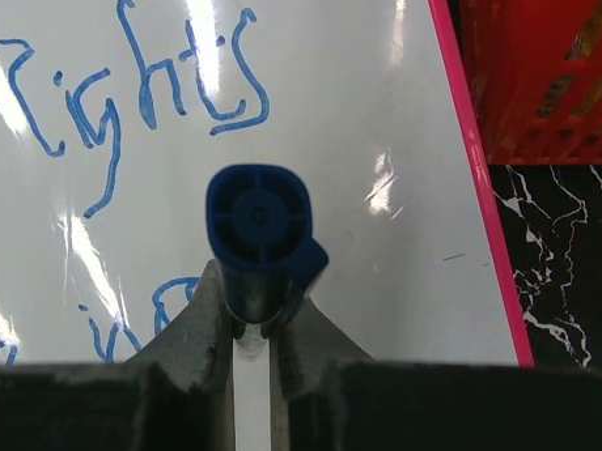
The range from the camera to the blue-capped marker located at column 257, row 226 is 2.6in.
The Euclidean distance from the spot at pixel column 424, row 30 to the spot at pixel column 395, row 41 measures 0.4in.
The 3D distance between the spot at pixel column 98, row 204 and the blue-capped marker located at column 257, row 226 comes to 5.7in.
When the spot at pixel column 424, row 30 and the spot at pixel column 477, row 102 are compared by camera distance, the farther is the spot at pixel column 477, row 102.
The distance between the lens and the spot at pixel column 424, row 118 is 7.6in.
